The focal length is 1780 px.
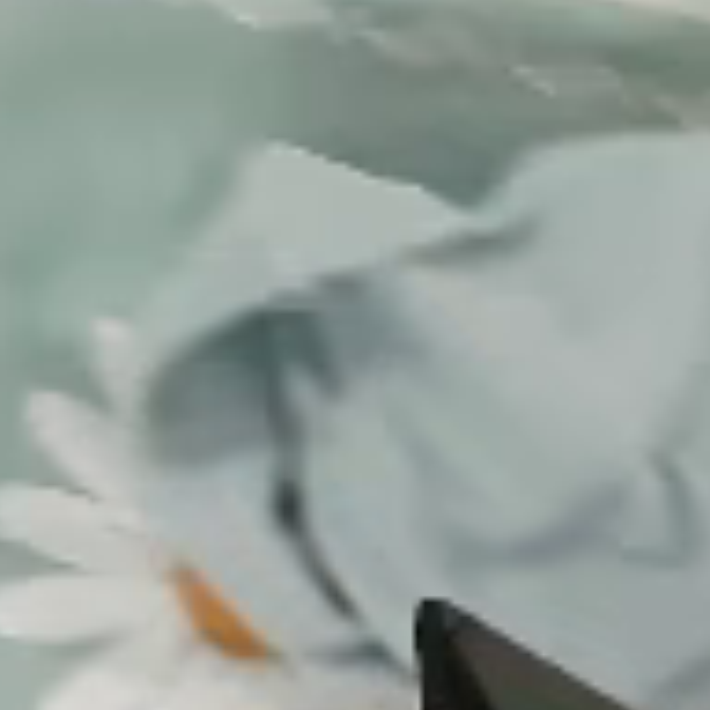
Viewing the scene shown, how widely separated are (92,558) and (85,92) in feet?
0.308

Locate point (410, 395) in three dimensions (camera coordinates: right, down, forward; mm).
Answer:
(12, 9, 381)

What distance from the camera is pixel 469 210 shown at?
0.384 meters

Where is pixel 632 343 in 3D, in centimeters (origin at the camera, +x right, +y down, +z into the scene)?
(6.1, -0.2, 40.0)

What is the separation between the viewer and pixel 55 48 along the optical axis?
1.145ft

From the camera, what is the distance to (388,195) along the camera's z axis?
377 mm

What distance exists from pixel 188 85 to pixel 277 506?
0.089 m

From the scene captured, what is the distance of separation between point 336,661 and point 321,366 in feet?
0.208

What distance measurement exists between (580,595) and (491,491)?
3.3cm

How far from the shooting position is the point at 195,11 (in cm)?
35.9

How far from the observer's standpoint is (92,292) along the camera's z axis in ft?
1.163

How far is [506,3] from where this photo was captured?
0.384 m

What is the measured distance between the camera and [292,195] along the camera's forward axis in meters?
0.369

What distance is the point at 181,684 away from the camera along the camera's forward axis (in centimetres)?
36.6

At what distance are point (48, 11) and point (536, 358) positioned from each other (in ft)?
0.421

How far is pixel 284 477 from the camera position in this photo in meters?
0.371

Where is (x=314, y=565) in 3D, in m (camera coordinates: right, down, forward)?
(-0.009, 0.044, 0.375)

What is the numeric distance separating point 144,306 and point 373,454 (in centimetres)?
5.9
